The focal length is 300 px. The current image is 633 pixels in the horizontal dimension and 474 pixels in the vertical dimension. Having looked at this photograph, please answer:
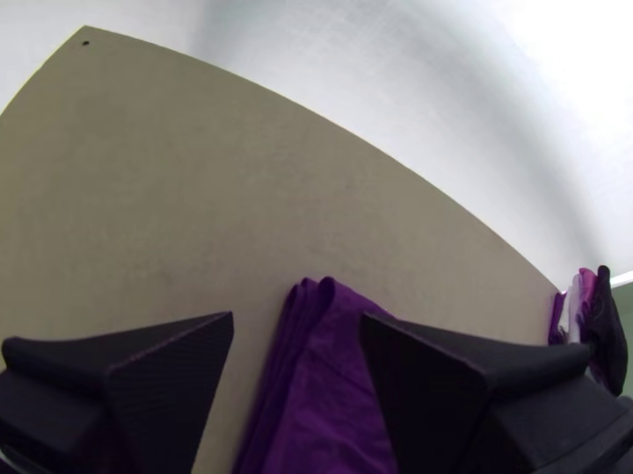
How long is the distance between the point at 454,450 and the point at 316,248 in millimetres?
190

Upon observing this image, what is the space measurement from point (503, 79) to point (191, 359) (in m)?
0.384

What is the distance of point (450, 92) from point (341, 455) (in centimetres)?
37.6

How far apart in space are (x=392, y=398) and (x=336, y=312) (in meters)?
0.118

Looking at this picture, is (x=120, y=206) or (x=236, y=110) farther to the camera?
(x=236, y=110)

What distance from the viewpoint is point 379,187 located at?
0.959 ft

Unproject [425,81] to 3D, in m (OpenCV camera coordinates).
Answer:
(0.128, -0.178, 0.299)

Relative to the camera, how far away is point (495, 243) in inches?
15.95

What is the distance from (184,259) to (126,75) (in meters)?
0.167

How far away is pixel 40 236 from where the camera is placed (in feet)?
0.424

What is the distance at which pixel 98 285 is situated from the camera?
0.472 feet

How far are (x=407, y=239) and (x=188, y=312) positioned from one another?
0.698ft

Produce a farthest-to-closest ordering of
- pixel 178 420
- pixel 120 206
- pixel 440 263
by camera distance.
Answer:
pixel 440 263
pixel 120 206
pixel 178 420

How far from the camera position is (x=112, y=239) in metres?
0.157

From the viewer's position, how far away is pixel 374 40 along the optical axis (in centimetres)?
26.2

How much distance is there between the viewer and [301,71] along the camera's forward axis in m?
0.310

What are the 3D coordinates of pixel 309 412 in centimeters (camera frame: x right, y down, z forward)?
(-0.3, 11.3, 17.1)

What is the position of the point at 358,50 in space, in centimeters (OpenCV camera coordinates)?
(4.7, -19.8, 27.7)

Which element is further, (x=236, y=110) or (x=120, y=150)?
(x=236, y=110)

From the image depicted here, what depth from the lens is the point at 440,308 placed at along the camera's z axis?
29.0 centimetres

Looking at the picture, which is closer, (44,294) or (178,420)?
(178,420)

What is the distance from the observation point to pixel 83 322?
13.3 cm

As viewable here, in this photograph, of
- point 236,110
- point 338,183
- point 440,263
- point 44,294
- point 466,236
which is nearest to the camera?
point 44,294
